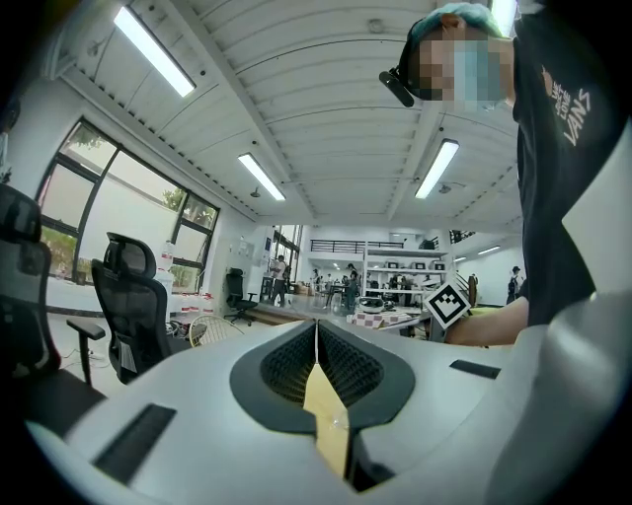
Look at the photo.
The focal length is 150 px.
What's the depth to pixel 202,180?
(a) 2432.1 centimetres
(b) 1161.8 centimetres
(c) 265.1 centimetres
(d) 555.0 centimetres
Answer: c
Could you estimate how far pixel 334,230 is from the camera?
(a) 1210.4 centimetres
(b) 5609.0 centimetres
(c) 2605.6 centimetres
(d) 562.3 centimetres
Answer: d
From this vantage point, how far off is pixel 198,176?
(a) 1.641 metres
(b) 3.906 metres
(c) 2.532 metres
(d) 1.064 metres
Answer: c
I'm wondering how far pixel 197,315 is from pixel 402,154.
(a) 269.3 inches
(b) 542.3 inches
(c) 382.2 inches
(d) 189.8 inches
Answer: d
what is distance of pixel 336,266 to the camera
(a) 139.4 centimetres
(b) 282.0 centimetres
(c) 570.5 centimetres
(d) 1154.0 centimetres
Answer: c
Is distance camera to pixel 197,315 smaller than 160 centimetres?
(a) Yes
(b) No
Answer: b
